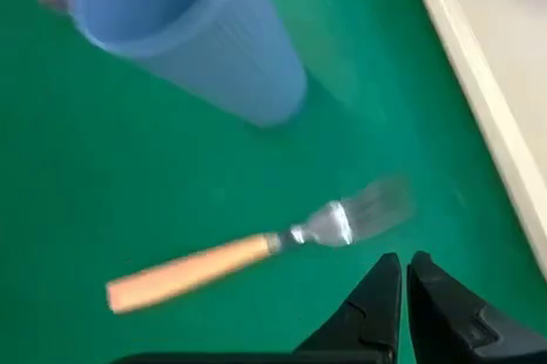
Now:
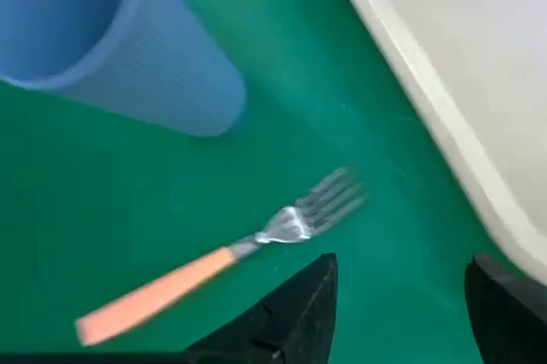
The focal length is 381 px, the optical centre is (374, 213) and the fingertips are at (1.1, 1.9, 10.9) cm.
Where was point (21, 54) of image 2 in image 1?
[108, 20]
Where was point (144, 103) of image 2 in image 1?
[212, 85]
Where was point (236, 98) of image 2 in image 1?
[296, 93]
